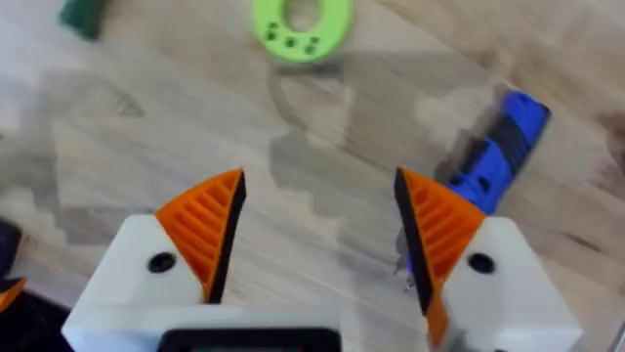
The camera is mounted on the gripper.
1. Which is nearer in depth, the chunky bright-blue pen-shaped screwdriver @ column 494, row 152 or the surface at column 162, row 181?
The chunky bright-blue pen-shaped screwdriver @ column 494, row 152, I think.
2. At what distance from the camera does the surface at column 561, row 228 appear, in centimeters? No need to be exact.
Roughly 38 cm from the viewpoint.
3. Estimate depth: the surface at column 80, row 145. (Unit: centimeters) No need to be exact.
Depth: 37 cm.
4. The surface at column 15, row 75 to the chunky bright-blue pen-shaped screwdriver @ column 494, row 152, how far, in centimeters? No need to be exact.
About 47 cm, straight-line.
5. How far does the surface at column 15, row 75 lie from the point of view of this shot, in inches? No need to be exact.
About 14 in.
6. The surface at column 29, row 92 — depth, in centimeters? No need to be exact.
About 36 cm from the camera.
